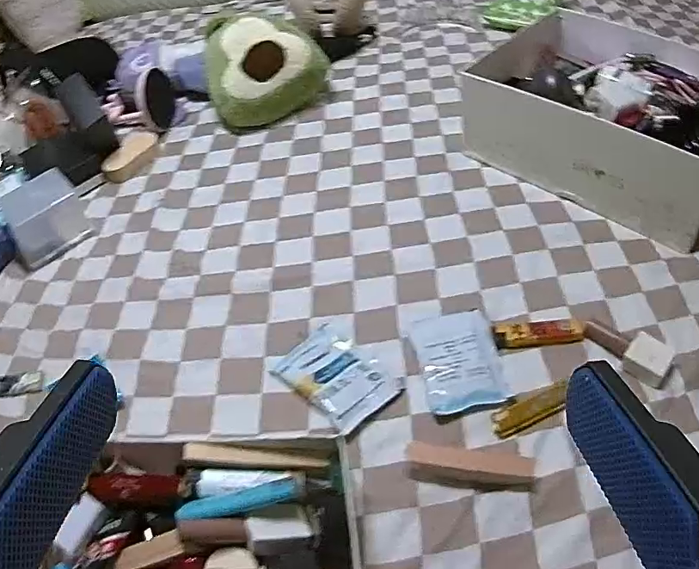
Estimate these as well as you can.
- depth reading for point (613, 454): 91 mm.
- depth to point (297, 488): 326 mm.
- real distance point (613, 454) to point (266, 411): 359 mm.
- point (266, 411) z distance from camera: 422 mm.
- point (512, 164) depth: 589 mm.
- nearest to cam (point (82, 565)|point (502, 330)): Point (82, 565).
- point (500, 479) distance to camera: 352 mm.
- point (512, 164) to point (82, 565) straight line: 583 mm.
